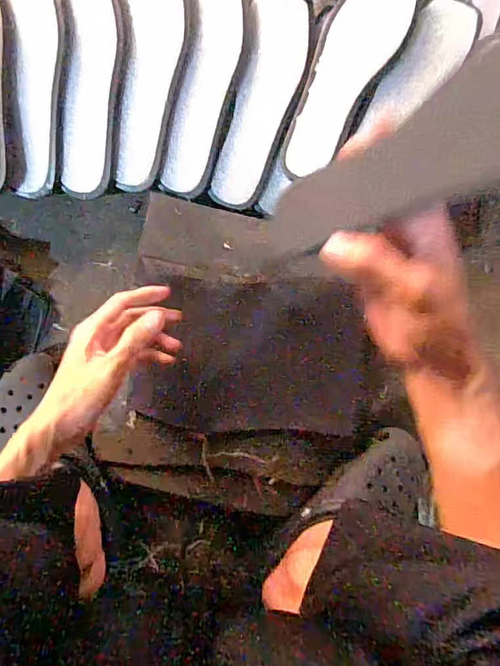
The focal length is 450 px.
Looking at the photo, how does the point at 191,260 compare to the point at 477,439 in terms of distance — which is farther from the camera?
the point at 191,260

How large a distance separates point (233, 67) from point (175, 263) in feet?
0.77

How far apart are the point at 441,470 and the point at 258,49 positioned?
1.545 ft

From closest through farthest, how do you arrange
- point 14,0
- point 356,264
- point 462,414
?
point 356,264 < point 462,414 < point 14,0

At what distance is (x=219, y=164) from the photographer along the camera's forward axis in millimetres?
528

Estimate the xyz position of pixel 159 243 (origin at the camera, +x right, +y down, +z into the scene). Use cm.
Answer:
(-11.0, -11.0, 53.0)

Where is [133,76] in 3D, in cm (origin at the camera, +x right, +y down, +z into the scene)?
(-13.3, -29.3, 48.1)

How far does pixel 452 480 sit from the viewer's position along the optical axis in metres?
0.36

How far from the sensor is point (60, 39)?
1.501ft

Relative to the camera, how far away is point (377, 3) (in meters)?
0.49

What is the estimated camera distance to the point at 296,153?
533mm

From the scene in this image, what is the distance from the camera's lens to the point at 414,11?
483 mm

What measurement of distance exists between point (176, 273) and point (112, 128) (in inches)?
7.23

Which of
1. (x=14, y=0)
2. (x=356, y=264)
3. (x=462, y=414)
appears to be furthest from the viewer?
(x=14, y=0)

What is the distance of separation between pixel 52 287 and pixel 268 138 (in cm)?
31.9

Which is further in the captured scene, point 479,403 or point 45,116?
point 45,116

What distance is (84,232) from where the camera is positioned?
21.00 inches

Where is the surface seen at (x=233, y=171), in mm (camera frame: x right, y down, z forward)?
(-21, -197, 532)

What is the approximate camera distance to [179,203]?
0.53m

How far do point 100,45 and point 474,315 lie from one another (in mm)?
622

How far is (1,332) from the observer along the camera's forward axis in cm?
51.1

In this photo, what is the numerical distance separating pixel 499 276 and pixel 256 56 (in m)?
0.48
